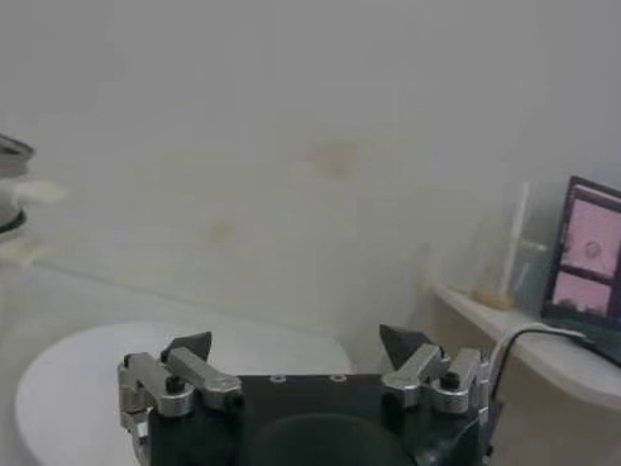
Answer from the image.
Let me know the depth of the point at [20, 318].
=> ~50.2 cm.
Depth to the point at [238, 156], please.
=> ~68.7 cm.
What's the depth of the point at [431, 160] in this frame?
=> ~73.6 cm.
